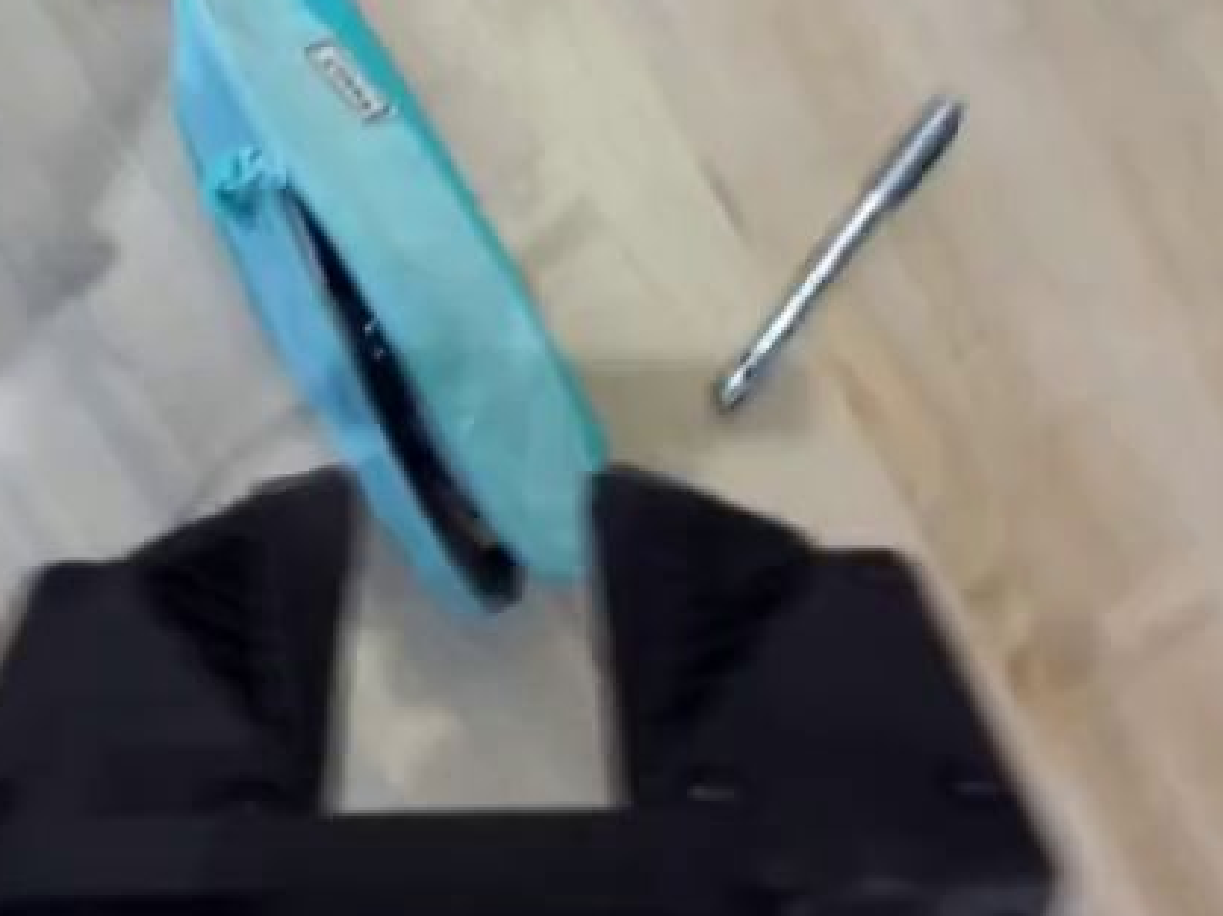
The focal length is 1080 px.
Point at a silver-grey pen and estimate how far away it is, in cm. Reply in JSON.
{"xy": [932, 131], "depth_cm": 40.6}
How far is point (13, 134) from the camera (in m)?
0.405
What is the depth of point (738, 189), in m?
0.415
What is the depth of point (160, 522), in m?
0.418
